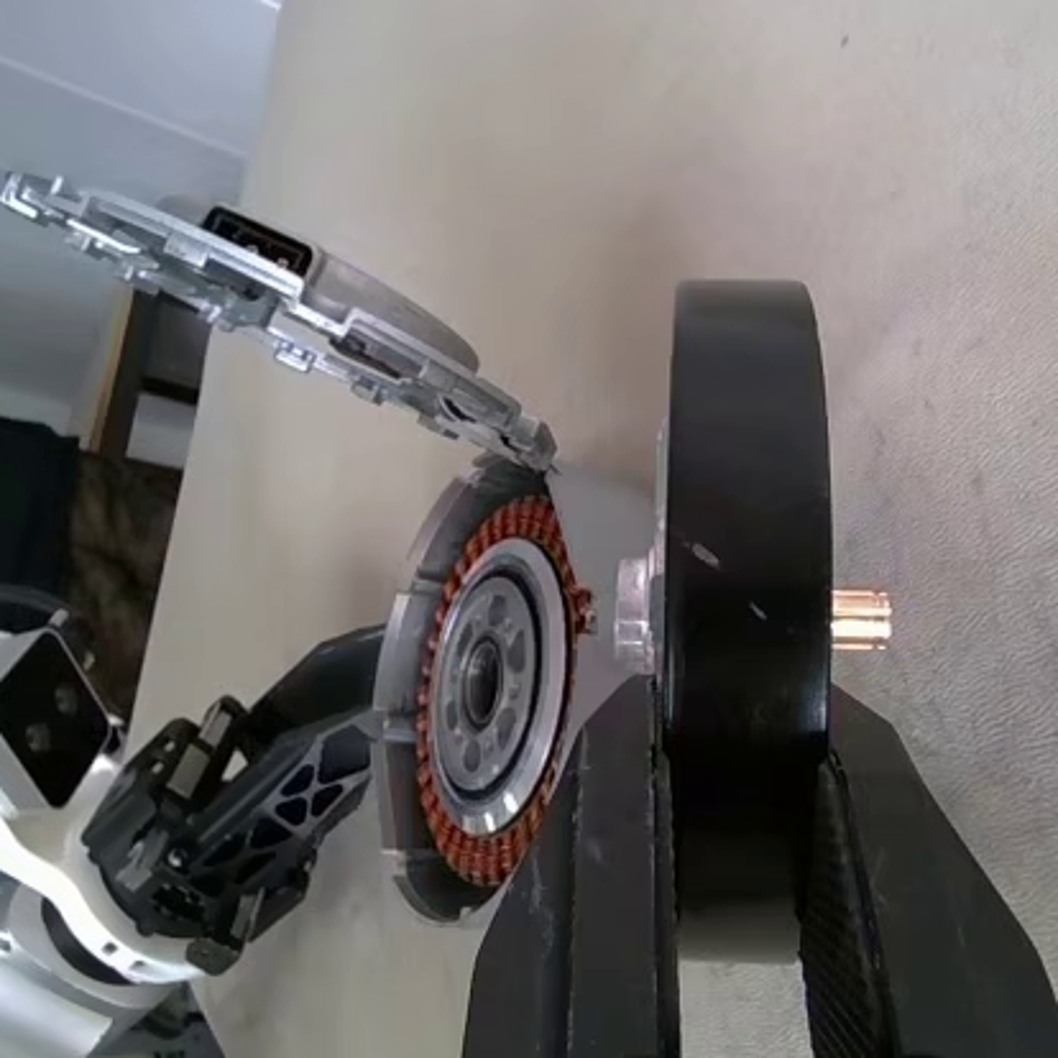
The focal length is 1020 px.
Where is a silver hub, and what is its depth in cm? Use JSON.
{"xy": [502, 647], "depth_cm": 20.7}
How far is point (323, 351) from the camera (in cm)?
18.4
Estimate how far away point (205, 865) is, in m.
0.264
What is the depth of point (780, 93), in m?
0.208
